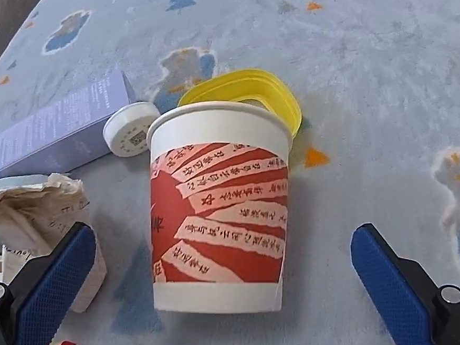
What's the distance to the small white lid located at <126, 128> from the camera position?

Approximately 18.5 cm.

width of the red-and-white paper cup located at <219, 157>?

Approximately 5.6 cm.

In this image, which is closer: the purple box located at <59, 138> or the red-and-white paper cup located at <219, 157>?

The red-and-white paper cup.

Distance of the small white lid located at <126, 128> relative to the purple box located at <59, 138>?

Approximately 5.0 cm.

